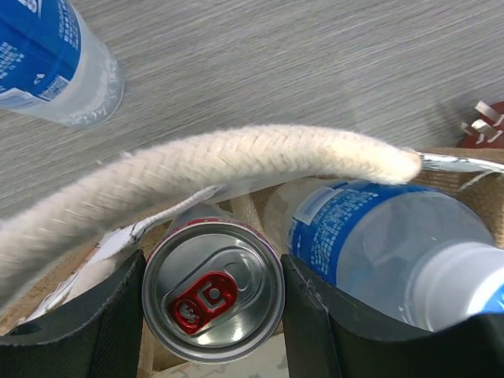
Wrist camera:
Side to side, the width of the silver can is about 0.051 m.
The distance from the camera to the bottle at (x=18, y=52) comes out to 0.127 m.
The silver can at (x=213, y=296) and the bottle at (x=18, y=52) sit about 0.111 m from each other.
